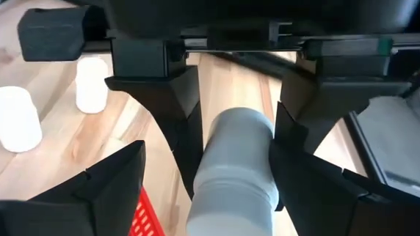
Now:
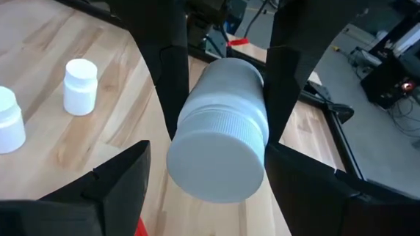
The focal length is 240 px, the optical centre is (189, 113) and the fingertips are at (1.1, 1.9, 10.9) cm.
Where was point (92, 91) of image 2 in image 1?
[103, 90]
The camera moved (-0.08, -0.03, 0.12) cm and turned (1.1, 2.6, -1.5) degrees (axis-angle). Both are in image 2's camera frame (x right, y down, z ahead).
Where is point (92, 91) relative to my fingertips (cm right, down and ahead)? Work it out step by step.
Same point in image 1: (103, 90)
Lens distortion: small
With the camera's turn undone = (103, 90) rotated by (-1.1, -2.6, 1.5) degrees = (91, 92)
Parallax in x = 91 - 92 = -1 px, too small to triangulate
Estimated depth ≈ 30.9 cm
Right of the camera = (x - centre x) × depth / focal length = (92 - 189) × 30.9 / 240 = -12.5 cm
Down from the camera = (y - centre y) × depth / focal length = (91 - 113) × 30.9 / 240 = -2.8 cm
From the fingertips = (right, down, depth) - fingertips = (-12.5, -2.8, 30.9) - (1.1, 1.9, 10.9) = (-13.6, -4.7, 20.0) cm
Between the fingers? no
